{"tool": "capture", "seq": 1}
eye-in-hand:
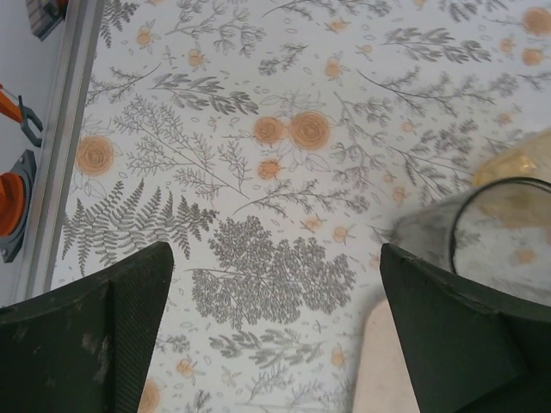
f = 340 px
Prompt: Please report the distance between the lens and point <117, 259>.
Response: 329mm

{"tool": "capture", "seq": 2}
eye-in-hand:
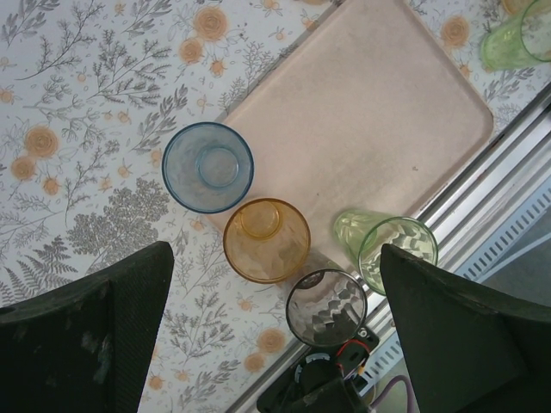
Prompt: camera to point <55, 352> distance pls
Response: 71mm

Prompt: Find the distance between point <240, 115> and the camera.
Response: 437mm

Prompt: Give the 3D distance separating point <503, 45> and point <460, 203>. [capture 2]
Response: 208mm

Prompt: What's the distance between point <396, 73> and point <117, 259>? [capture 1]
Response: 333mm

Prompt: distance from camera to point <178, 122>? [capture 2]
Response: 435mm

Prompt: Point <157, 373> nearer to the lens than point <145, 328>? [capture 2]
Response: No

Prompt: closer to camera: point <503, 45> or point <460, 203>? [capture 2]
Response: Point <503, 45>

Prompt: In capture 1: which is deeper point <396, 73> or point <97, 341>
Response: Point <396, 73>

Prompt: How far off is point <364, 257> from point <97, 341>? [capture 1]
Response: 273mm

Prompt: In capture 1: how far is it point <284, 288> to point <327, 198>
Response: 97mm

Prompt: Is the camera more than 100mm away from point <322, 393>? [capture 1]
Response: Yes

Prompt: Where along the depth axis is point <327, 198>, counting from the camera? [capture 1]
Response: 329mm

